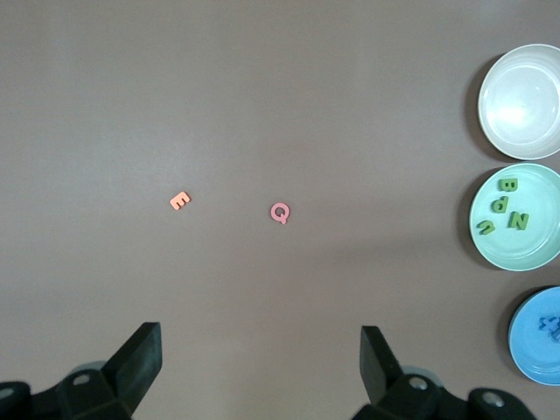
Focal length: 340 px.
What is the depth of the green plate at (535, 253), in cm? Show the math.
Actual span ≈ 19.7 cm
Edge pixels: (514, 164), (514, 270)
Apparent span = 270 − 164 = 106 px
Depth = focal length × actual span ÷ apparent span = 340 × 19.7 ÷ 106 = 63.2 cm
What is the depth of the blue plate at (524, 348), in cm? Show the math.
Actual span ≈ 17.2 cm
Edge pixels: (534, 294), (534, 381)
Apparent span = 381 − 294 = 87 px
Depth = focal length × actual span ÷ apparent span = 340 × 17.2 ÷ 87 = 67.2 cm
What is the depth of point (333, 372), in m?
0.653
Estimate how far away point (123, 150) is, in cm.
59.7
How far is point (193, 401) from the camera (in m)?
0.645
